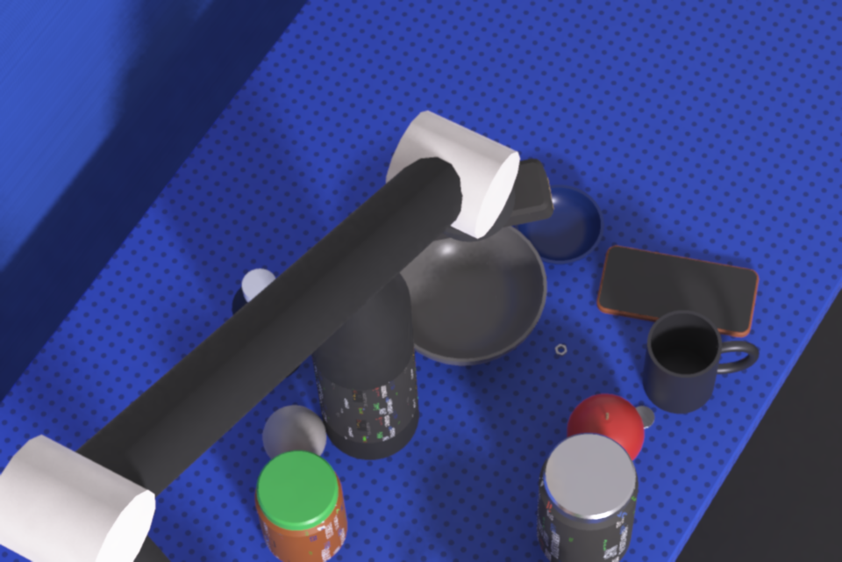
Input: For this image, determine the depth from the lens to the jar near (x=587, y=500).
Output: The distance between the camera and the jar near (x=587, y=500) comes out to 1.93 m.
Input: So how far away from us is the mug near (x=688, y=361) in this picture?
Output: The z-distance from the camera to the mug near (x=688, y=361) is 2.13 m.
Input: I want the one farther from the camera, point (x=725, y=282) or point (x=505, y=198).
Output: When point (x=725, y=282) and point (x=505, y=198) are compared by camera distance, the farther is point (x=725, y=282).
